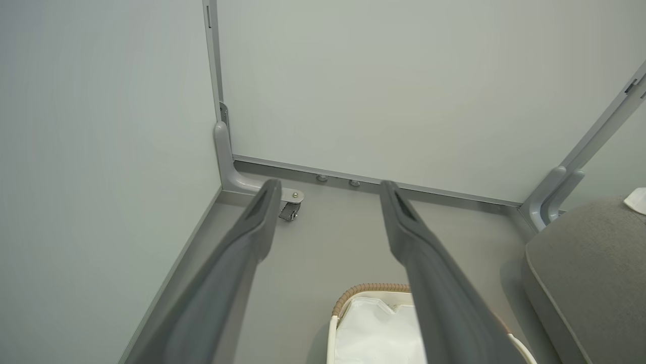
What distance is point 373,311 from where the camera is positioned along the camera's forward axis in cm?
42.1

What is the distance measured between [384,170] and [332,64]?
33.8 cm

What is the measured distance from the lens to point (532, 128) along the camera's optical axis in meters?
0.63

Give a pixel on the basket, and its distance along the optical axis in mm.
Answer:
[352, 296], 396 mm

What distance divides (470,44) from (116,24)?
0.61 meters

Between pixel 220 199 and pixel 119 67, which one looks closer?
pixel 119 67

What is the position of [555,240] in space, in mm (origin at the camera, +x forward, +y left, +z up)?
(501, -489, -146)

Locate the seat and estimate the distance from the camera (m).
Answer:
(585, 263), 0.433 m

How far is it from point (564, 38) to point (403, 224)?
703 millimetres

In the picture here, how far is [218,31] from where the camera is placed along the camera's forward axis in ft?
1.72

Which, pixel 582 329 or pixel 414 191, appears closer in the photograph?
pixel 582 329

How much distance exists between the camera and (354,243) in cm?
65.4

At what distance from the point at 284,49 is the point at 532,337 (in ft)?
2.81

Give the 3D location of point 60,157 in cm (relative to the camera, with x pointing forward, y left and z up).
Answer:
(20.8, 23.9, 1.3)

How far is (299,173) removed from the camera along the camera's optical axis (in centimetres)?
84.2

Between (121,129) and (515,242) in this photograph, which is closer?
(121,129)

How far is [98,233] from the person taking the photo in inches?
10.46

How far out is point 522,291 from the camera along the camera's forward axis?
24.35 inches

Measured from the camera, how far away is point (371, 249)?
65.0 cm
